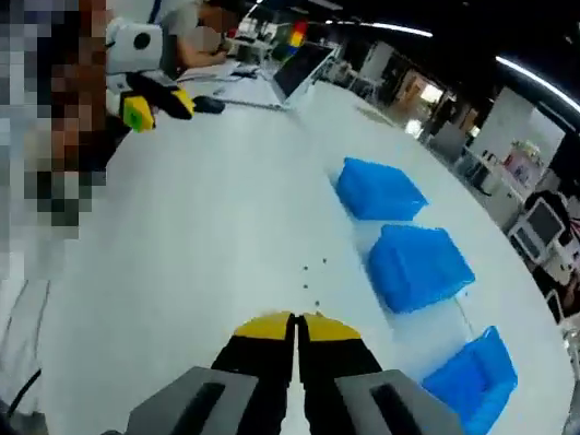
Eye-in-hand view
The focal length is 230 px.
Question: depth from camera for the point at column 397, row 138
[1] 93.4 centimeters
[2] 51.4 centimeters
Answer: [1]

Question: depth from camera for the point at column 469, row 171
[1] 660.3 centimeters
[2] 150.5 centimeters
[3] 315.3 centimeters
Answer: [3]

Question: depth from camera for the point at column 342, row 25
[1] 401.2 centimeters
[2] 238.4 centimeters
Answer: [1]

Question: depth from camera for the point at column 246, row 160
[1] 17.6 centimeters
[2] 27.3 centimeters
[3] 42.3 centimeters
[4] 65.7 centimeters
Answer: [3]

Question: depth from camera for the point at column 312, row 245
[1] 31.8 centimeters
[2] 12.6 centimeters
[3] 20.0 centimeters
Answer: [1]

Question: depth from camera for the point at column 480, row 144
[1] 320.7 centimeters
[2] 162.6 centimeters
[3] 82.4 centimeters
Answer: [1]

